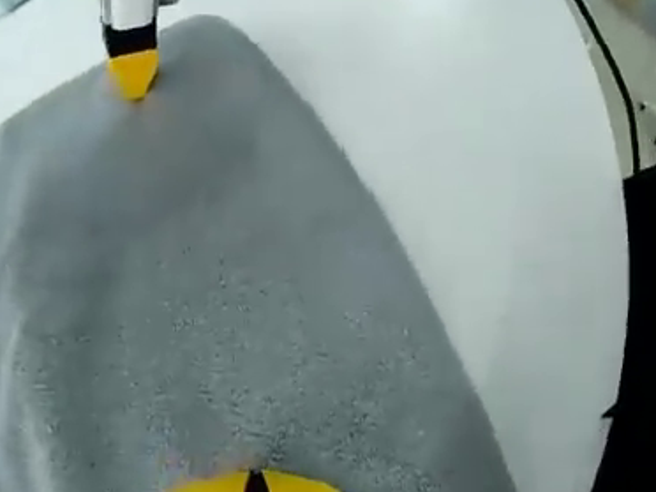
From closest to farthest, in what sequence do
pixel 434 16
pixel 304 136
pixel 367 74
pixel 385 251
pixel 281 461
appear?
1. pixel 281 461
2. pixel 385 251
3. pixel 304 136
4. pixel 367 74
5. pixel 434 16

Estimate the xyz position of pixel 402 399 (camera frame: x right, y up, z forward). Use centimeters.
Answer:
(2.6, -4.9, 11.5)

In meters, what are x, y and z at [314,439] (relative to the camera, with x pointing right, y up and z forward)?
(-0.003, -0.060, 0.106)

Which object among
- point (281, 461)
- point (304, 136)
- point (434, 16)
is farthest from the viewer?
point (434, 16)

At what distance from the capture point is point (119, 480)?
0.09 m

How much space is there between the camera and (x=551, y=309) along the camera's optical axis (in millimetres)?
144

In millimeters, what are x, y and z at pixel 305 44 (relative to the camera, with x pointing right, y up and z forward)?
(-10, 137, 227)

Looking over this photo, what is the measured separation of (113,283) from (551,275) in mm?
189

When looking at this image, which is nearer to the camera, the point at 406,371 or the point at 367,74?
the point at 406,371

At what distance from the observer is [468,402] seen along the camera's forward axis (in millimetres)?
116

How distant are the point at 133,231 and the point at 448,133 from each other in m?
0.16

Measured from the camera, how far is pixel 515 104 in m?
0.21

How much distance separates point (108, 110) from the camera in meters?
0.18

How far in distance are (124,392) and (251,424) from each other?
0.155 feet

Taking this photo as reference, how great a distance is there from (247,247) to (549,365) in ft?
0.43

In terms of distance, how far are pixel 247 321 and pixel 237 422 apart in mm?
34

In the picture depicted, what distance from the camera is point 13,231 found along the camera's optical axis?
136mm

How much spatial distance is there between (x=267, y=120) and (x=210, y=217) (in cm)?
6.5

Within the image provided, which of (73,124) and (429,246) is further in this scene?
(73,124)

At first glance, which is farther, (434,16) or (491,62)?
(434,16)

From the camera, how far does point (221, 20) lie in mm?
232

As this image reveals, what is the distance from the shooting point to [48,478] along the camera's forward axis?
87 mm

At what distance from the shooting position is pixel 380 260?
14.3cm
